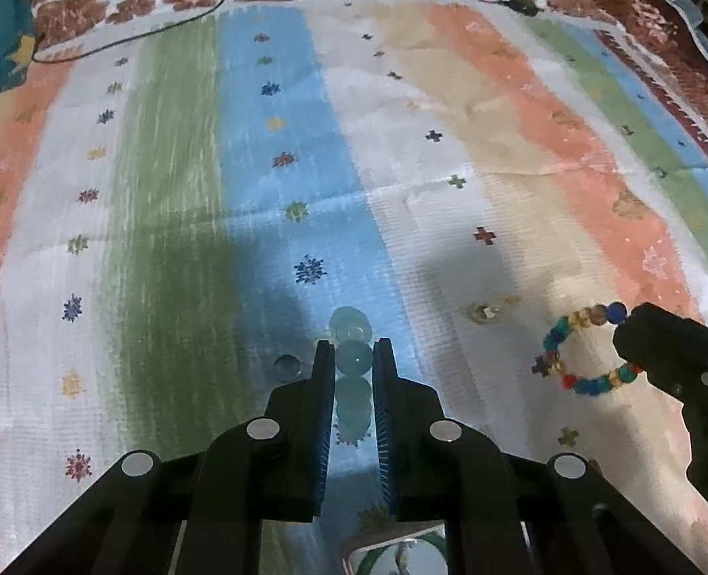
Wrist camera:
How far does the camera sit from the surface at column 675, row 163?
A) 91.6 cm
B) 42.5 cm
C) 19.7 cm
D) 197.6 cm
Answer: B
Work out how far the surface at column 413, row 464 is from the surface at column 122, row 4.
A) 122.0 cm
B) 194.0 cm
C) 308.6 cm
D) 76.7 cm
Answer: D
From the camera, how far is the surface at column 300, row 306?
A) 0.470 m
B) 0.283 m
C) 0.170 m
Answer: B
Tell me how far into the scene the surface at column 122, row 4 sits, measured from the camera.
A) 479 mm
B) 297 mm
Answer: A
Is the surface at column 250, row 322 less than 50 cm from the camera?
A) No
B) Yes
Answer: B
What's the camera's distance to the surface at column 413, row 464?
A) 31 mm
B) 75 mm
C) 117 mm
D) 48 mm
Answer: B
